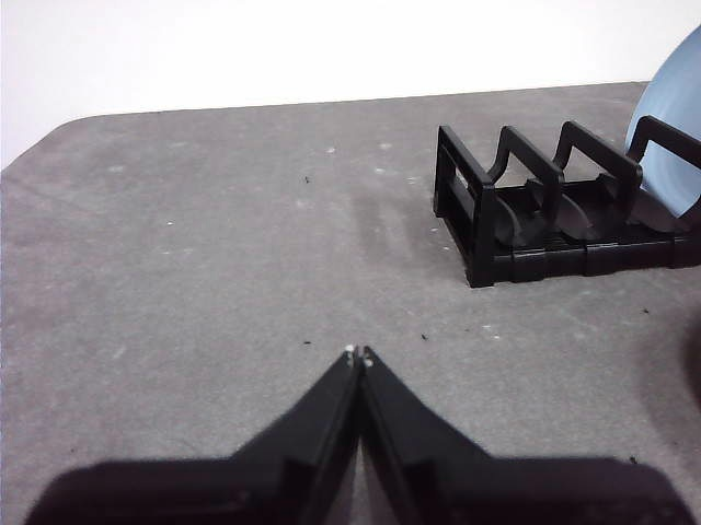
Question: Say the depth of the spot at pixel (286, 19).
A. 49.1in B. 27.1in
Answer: B.

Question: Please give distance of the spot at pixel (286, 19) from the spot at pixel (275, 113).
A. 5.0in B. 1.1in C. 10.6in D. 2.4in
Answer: A.

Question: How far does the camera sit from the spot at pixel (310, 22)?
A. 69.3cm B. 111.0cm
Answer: A.

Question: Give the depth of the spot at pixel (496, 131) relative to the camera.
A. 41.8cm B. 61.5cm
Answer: B.

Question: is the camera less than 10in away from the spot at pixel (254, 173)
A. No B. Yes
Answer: A.

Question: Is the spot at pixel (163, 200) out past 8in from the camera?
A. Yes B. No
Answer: A.

